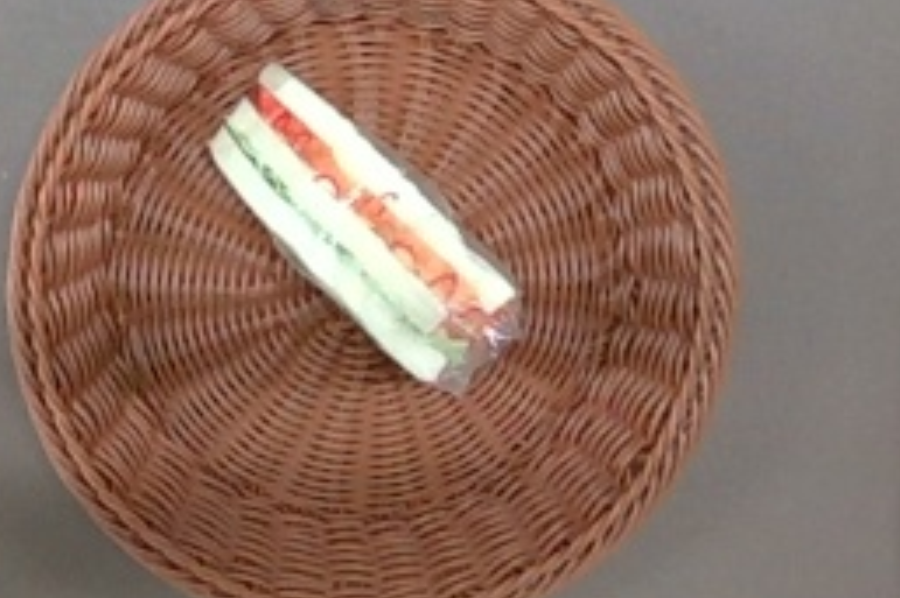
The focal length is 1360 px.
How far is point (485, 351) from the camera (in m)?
0.479
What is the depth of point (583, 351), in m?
0.590
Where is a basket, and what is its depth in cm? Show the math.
Position in the image: (250, 431)
Opposite edges: (12, 278), (733, 278)
Span in pixels = 733 − 12 = 721 px
Physical span ≈ 28.7 cm
Distance from the camera = focal length × physical span / span in pixels = 1360 × 28.7 / 721 = 54.1 cm
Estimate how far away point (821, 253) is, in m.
0.600
